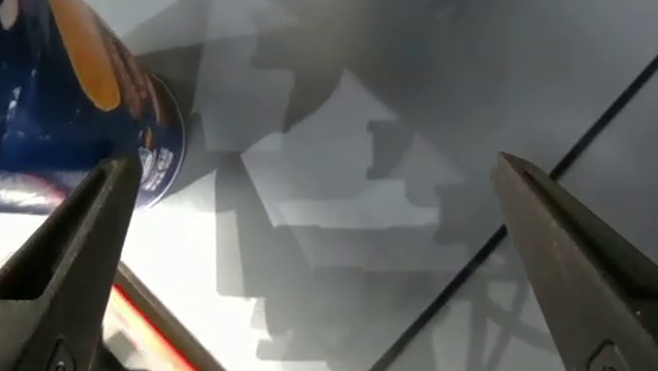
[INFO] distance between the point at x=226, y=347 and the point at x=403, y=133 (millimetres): 118
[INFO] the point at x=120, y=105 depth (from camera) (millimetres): 120
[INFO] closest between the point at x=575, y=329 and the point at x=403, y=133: point at x=575, y=329
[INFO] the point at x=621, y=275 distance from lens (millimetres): 86
